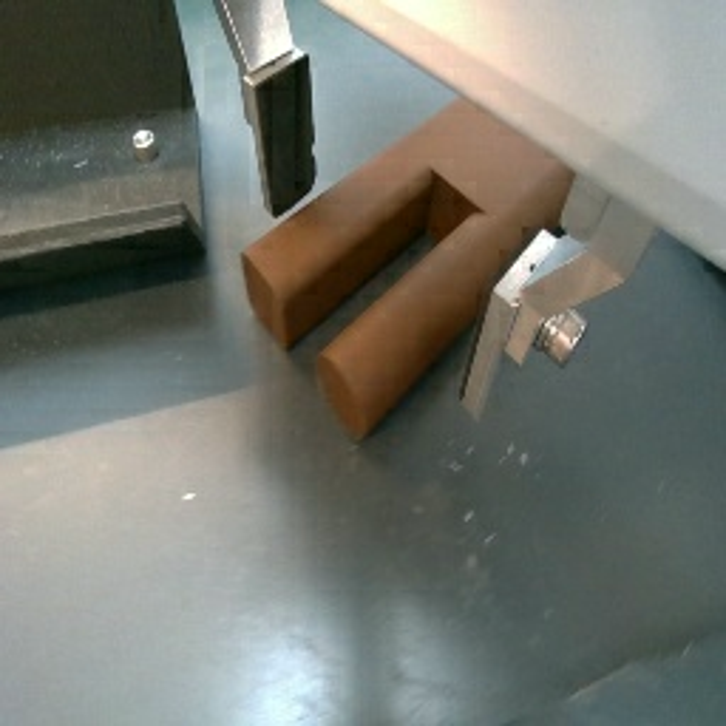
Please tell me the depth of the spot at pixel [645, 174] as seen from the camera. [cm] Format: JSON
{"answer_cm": 6.2}
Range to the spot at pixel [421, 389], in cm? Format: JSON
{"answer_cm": 15.4}
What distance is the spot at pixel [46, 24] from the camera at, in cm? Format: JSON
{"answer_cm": 18.1}
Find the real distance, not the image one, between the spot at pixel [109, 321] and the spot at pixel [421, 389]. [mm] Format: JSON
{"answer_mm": 116}
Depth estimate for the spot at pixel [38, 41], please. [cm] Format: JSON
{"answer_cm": 18.4}
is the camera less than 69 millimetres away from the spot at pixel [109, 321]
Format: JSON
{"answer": false}
